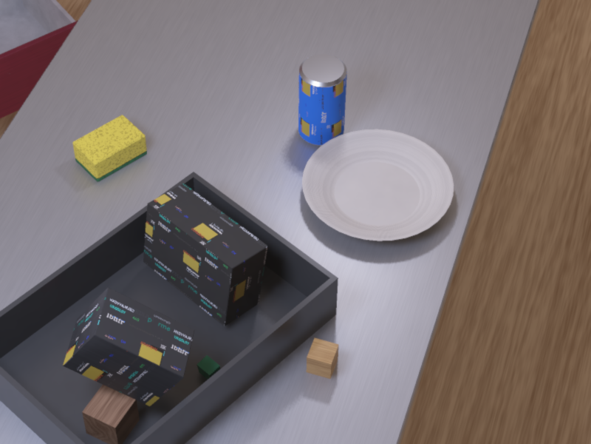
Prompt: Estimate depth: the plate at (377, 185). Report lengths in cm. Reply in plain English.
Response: The depth is 187 centimetres.

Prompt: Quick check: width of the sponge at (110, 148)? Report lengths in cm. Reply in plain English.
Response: The sponge at (110, 148): about 6 centimetres.

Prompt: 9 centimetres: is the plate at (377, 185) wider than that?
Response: Yes.

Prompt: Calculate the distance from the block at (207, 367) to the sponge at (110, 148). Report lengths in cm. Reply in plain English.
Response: Estimated: 39 centimetres.

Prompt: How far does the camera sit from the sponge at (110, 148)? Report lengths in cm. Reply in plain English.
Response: The camera is 186 centimetres from the sponge at (110, 148).

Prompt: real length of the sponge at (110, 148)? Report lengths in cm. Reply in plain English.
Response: close to 9 centimetres

